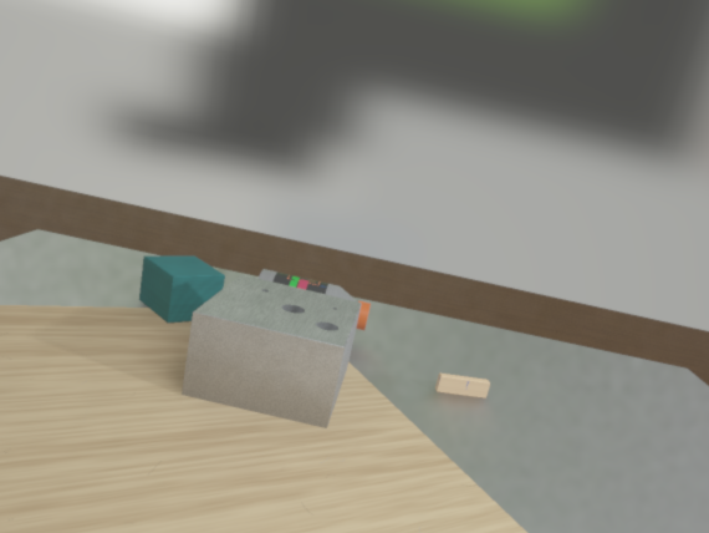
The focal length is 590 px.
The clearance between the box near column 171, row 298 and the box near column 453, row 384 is 231 millimetres.
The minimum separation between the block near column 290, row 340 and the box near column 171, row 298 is 54 millimetres.
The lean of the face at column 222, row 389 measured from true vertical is 0°.
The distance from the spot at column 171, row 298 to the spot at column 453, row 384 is 279 millimetres.
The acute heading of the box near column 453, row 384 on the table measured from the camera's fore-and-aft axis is 81°.
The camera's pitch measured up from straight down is 76°.
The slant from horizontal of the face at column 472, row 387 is 89°.
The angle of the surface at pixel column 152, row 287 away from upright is 0°.
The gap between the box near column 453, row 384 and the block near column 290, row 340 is 86 millimetres.
